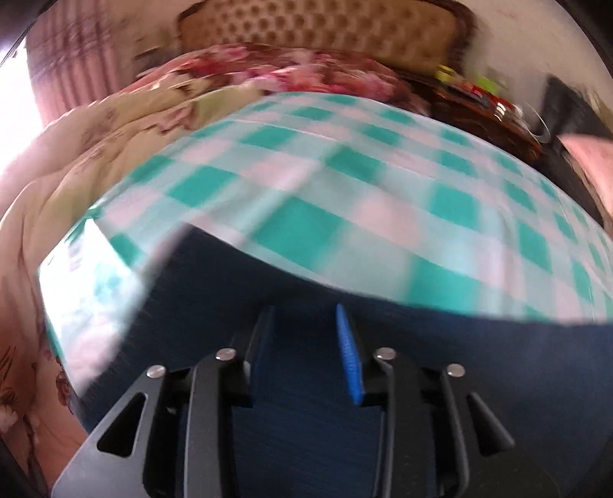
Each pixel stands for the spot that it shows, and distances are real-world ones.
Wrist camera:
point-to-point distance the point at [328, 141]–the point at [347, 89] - 0.46 meters
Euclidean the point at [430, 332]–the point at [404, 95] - 1.01 meters
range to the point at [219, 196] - 0.19 meters
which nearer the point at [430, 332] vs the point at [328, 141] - the point at [430, 332]
